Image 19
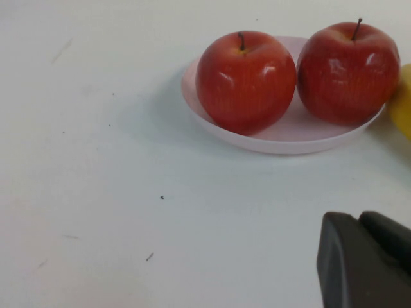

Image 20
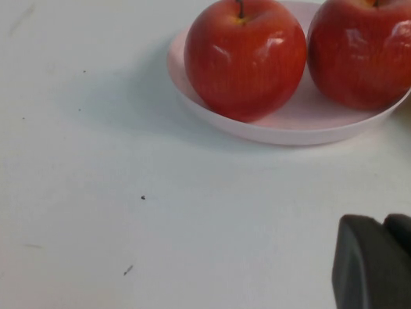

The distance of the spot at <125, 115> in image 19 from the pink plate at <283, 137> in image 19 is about 148 mm.
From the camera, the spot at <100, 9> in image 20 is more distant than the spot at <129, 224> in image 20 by 205 mm.
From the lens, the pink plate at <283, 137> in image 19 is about 327 mm away.
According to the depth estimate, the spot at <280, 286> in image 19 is 229 mm from the camera.
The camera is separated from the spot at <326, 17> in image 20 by 297 mm.
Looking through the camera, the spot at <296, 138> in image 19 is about 324 mm away.
